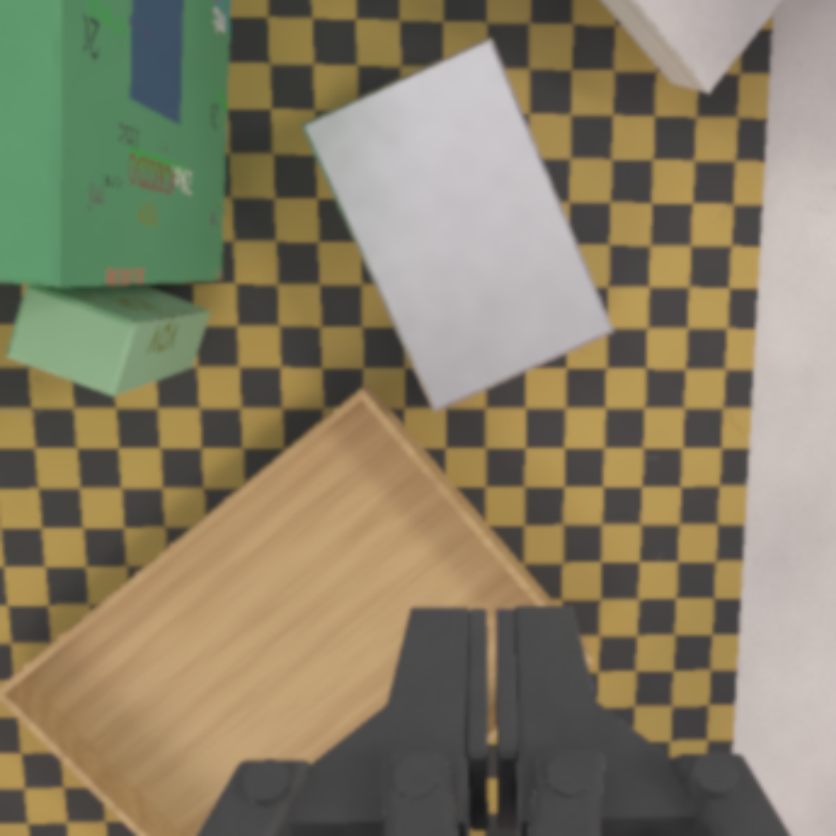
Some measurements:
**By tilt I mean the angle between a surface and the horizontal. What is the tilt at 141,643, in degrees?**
0

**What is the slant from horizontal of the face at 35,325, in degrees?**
0

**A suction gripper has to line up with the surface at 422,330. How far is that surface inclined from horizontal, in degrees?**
0

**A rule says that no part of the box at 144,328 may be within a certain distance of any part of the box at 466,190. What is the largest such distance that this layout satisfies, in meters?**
0.037

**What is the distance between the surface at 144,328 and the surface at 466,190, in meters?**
0.070

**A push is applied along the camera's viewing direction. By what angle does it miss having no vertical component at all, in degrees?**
82

